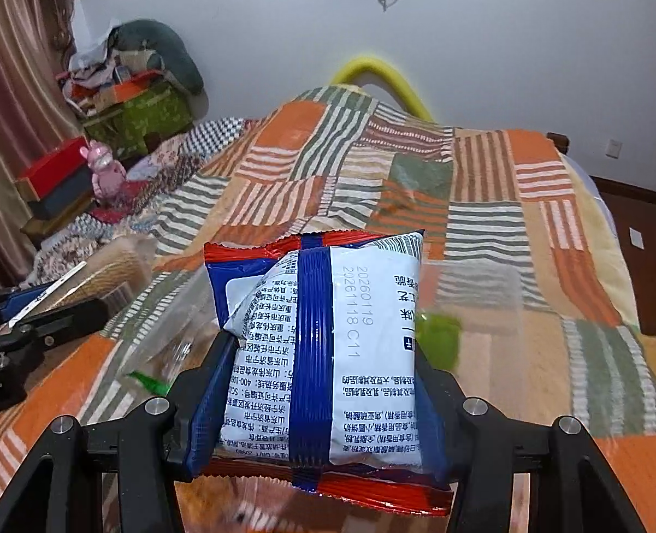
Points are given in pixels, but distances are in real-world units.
Question: Judging from the image, how far is the spot at pixel (141, 201) from the spot at pixel (194, 188)?
Answer: roughly 36.5 cm

Question: Please determine how far apart the spot at pixel (462, 450) and the spot at pixel (490, 146) are.
Answer: roughly 64.7 cm

Question: For this photo, is the spot at pixel (462, 450) or the spot at pixel (470, 126) closer to the camera?
Answer: the spot at pixel (462, 450)

